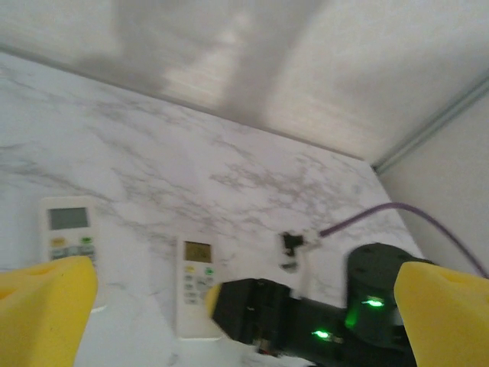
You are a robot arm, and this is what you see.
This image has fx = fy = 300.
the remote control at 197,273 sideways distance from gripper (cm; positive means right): -6.3
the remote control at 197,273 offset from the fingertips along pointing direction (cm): 20.2
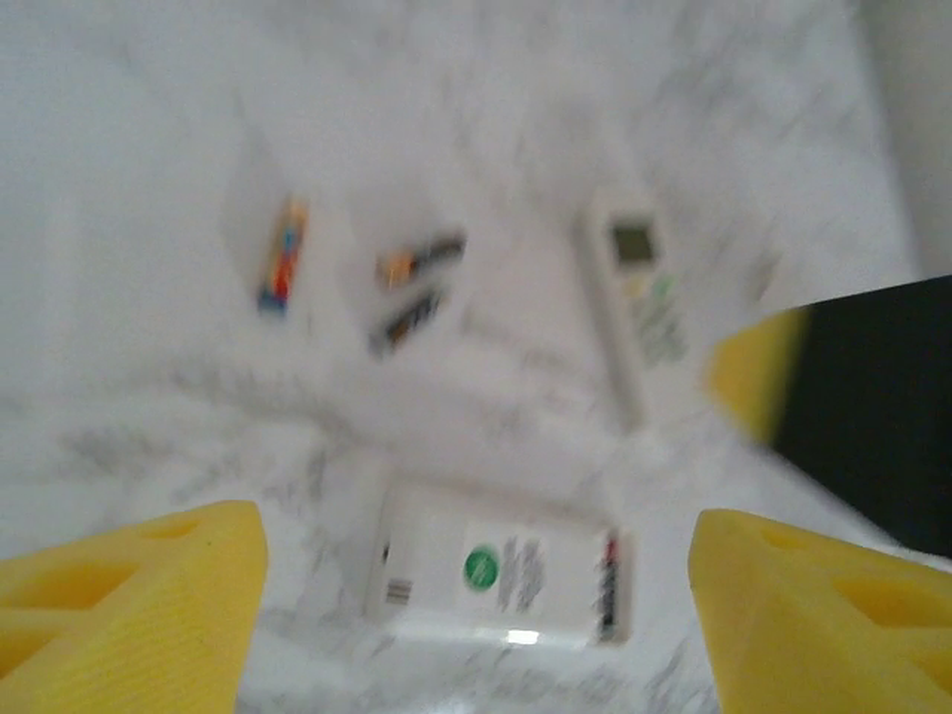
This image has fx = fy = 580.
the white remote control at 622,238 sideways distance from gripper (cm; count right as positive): 7.4
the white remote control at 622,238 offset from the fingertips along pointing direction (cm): 23.4
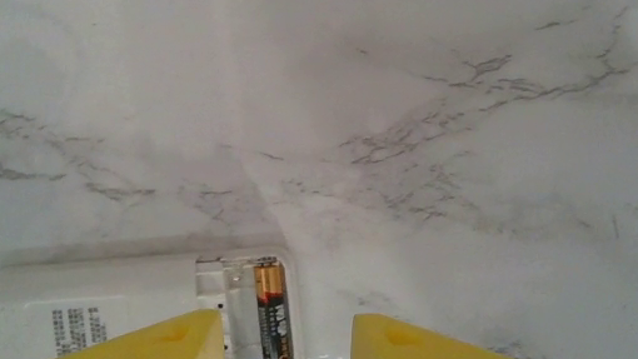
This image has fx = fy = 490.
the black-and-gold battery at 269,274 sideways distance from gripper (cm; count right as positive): -0.7
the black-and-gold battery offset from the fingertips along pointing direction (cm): 7.8
